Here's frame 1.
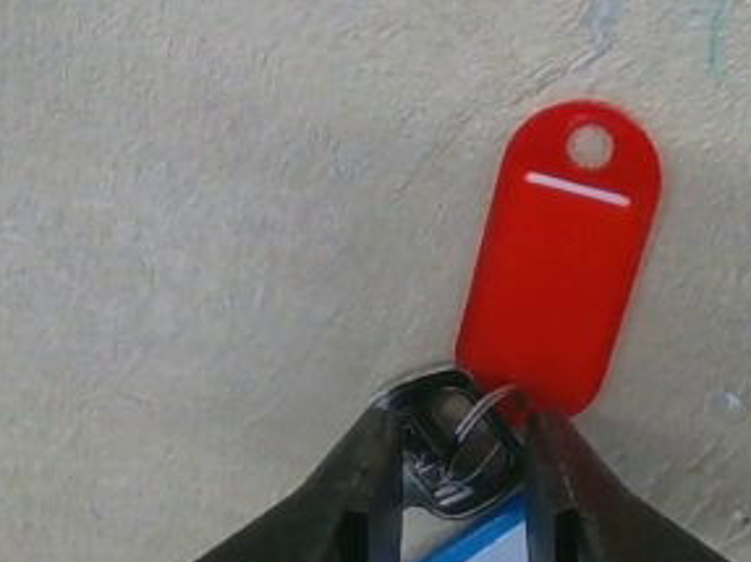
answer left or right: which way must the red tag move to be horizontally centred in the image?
left
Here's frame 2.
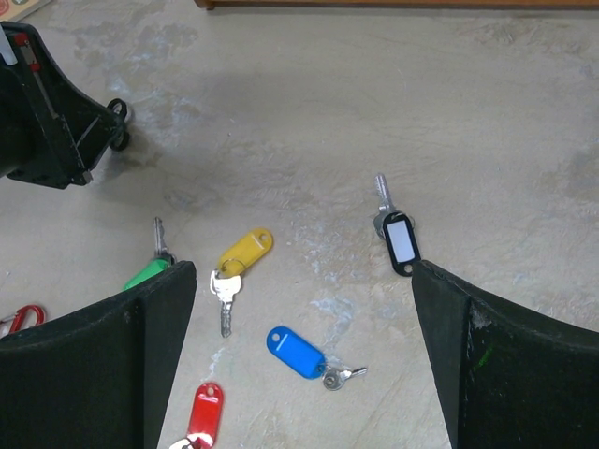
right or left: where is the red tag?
left
